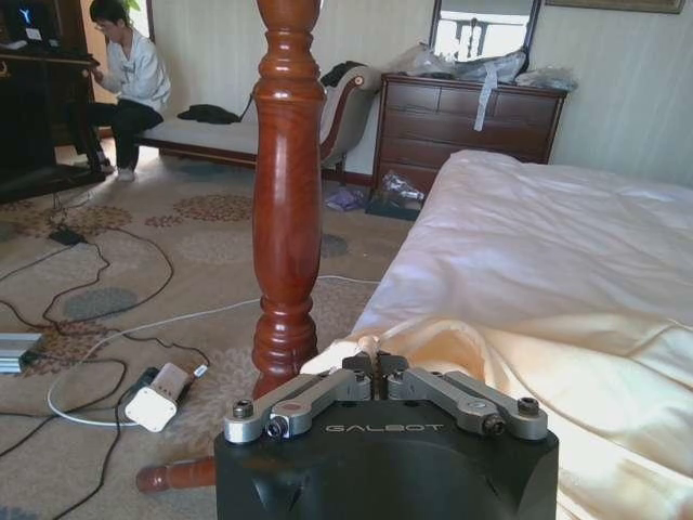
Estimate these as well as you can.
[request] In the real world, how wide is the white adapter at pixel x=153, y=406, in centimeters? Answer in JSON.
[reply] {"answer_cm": 9.2}
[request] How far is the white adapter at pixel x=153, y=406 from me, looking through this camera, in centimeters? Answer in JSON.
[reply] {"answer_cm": 103.3}
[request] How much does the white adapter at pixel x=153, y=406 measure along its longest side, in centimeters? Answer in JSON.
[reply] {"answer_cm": 17.4}
